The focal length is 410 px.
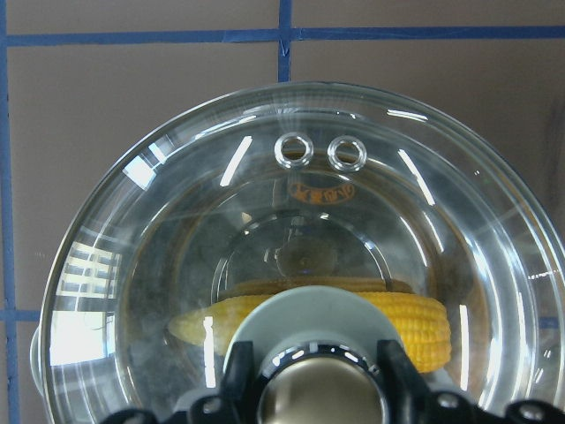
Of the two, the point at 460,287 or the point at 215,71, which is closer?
the point at 460,287

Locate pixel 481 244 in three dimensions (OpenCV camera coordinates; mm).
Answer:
(100, 18, 210)

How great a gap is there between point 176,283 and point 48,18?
263mm

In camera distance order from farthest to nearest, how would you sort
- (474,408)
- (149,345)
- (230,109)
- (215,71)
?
1. (215,71)
2. (149,345)
3. (230,109)
4. (474,408)

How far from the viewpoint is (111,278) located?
20.9cm

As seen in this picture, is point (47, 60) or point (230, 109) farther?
point (47, 60)

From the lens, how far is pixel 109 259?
20.5 centimetres

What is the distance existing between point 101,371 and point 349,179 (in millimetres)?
164

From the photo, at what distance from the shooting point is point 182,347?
0.236 meters

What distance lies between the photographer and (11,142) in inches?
13.64

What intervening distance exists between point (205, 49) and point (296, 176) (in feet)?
0.551

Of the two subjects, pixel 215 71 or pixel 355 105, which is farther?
pixel 215 71

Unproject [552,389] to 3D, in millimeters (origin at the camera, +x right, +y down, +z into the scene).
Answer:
(125, 85, 192)

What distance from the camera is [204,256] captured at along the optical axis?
24.7 cm

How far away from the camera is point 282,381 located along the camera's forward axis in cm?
12.4

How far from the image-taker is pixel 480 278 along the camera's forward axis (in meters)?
0.216

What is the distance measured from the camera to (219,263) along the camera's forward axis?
0.254m

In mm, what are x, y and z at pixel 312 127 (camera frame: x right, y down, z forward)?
(12, -42, 208)

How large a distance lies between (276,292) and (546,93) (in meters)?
0.266

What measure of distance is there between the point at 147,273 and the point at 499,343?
0.191 metres

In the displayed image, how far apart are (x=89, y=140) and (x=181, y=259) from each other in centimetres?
17.2

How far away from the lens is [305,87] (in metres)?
0.193

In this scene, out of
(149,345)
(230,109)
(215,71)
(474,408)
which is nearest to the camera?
(474,408)
